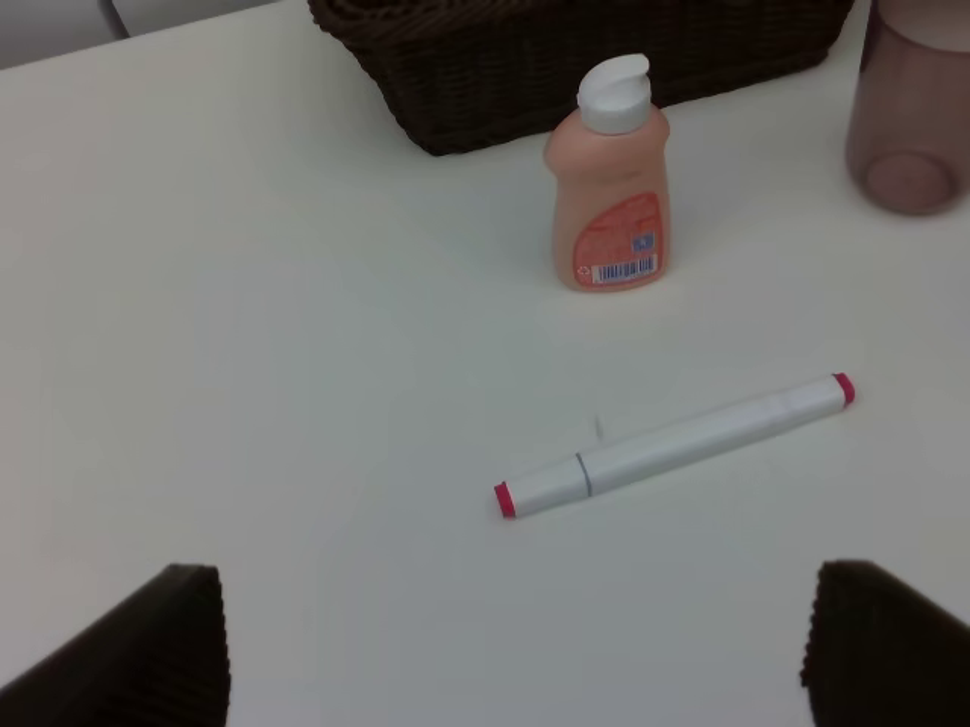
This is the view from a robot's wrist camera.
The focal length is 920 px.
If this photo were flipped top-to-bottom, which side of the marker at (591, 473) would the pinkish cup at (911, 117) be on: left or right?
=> right
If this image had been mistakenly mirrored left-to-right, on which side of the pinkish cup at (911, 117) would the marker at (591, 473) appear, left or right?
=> right
